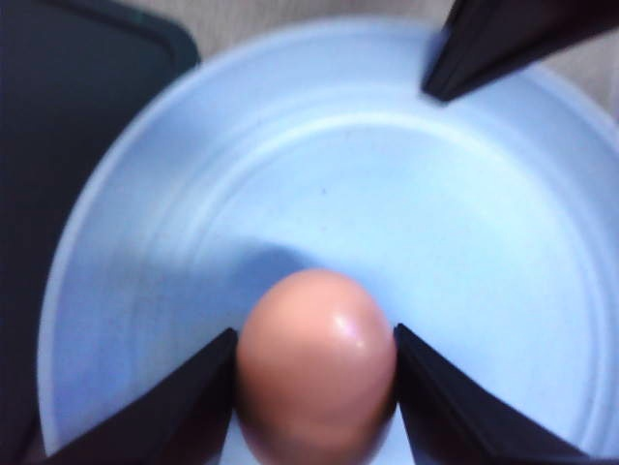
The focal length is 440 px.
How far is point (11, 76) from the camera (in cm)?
22.3
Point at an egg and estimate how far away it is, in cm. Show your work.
Location: (317, 374)
Edge pixels: (236, 367), (396, 367)
Span in the image = 396 − 236 = 160 px
Real span ≈ 3.9 cm
Depth = focal length × real span / span in the image = 440 × 3.9 / 160 = 10.7 cm
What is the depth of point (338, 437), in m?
0.099
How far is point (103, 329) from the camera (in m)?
0.133
